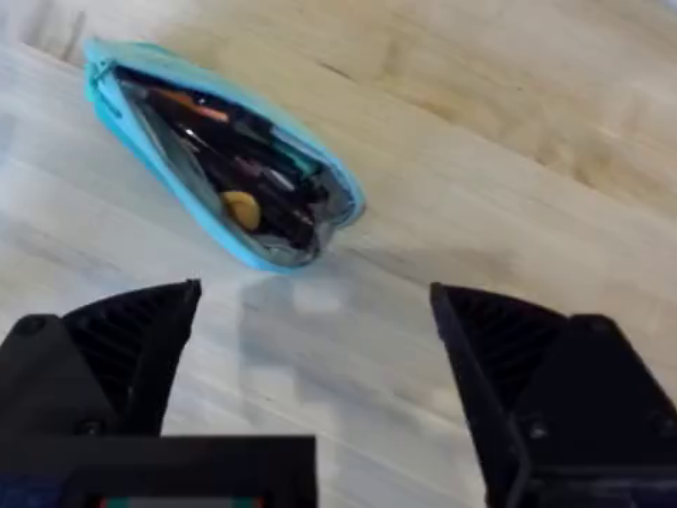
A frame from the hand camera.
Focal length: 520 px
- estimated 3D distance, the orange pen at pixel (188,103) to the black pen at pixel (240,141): 1.9 inches
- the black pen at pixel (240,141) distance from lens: 15.1 inches
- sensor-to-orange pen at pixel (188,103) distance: 13.8 inches
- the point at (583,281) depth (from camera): 17.4 inches
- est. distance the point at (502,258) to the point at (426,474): 7.4 inches
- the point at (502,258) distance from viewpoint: 17.2 inches
